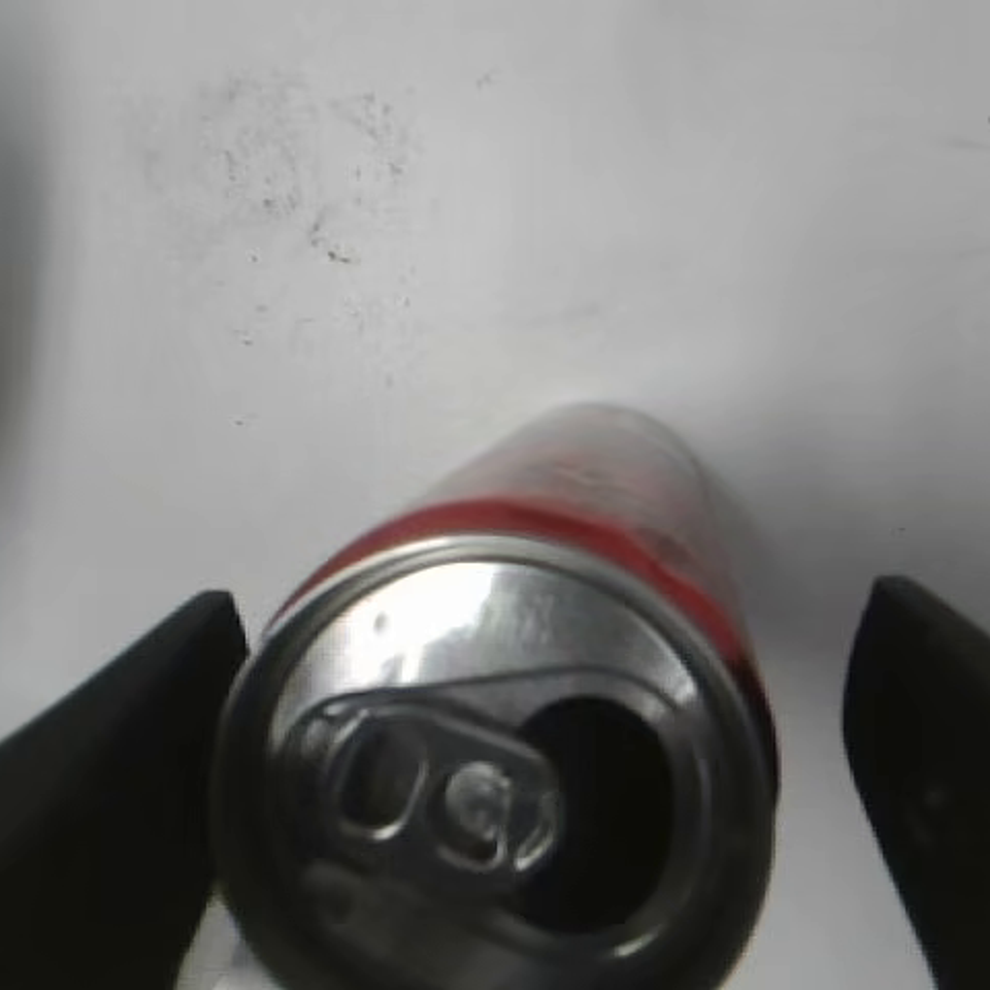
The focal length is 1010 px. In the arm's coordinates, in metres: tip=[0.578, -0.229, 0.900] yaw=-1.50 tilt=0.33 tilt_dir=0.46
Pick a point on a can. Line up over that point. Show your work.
Can: pixel (498, 757)
Going straight down, the gripper lands at: (553, 669)
Offset right in the picture ≈ -0.003 m
Offset up in the picture ≈ 0.001 m
Picture right, in the arm's axes = (cos(yaw), sin(yaw)) = (cos(-1.50), sin(-1.50)) = (0.071, -0.997)
Picture up, in the arm's axes = (-sin(yaw), cos(yaw)) = (0.997, 0.071)
Move = offset right * picture right + offset up * picture up = -0.003 * (0.071, -0.997) + 0.001 * (0.997, 0.071) = (0.001, 0.003) m
Goal = tip + move = (0.578, -0.229) + (0.001, 0.003) = (0.579, -0.226) m
Distance to move = sqrt(0.001^2 + 0.003^2) = 0.003 m
Lined up to begin with (within 0.02 m)? 0.003 < 0.02, so yes
